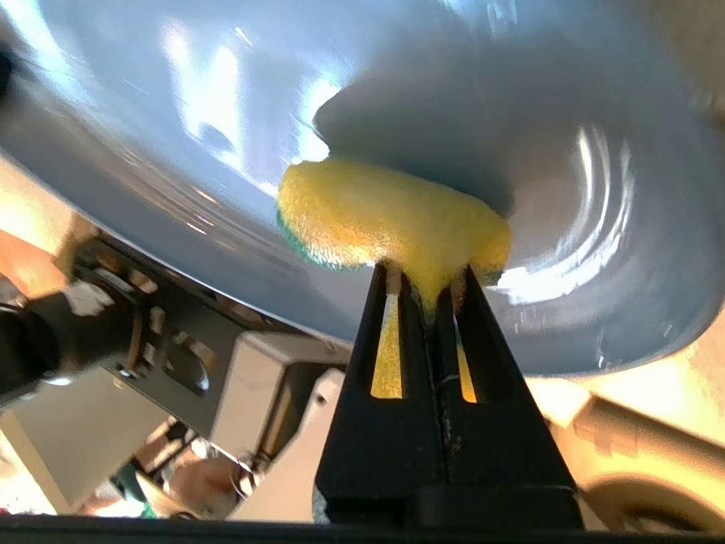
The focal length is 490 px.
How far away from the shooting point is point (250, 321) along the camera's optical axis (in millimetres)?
459

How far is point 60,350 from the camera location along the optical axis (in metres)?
0.430

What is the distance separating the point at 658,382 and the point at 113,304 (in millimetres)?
455

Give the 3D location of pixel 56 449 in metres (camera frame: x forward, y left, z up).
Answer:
(1.333, 0.827, -0.481)

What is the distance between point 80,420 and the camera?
1.413 m

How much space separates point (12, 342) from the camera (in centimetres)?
40.3

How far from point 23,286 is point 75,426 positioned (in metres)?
1.622

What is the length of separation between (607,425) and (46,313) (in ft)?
4.157

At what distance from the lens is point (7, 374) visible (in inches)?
15.54

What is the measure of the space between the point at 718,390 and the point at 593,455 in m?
1.084

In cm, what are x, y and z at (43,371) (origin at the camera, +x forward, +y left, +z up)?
(42.5, 27.4, -8.5)

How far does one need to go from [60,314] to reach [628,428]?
1.295 metres

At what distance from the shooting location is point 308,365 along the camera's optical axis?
43.9cm

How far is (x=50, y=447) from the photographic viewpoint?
1311mm

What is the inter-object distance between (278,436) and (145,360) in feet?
0.550

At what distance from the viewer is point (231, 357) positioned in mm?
462

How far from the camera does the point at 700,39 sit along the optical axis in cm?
33.6

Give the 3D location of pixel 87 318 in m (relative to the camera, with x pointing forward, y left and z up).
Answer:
(0.450, 0.250, -0.042)
